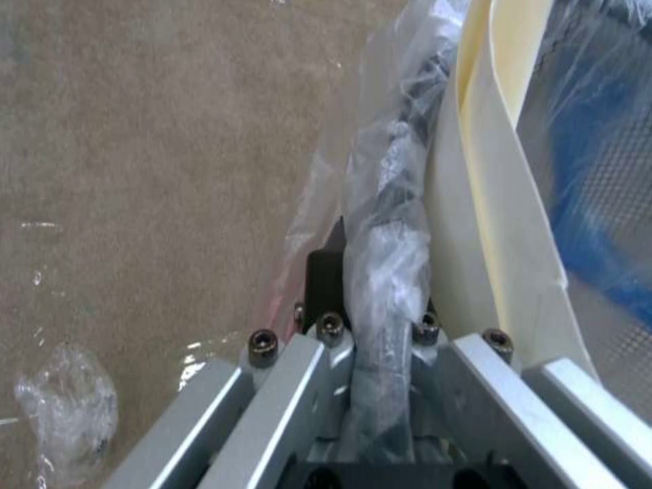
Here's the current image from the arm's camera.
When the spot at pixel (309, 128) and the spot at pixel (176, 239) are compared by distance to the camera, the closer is the spot at pixel (176, 239).
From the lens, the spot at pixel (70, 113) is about 48.3 cm away.
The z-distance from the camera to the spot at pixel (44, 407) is 32.9 cm.
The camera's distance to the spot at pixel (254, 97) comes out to 63.2 cm.
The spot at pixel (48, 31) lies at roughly 51.7 cm from the camera.
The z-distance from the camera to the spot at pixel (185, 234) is 48.8 cm.
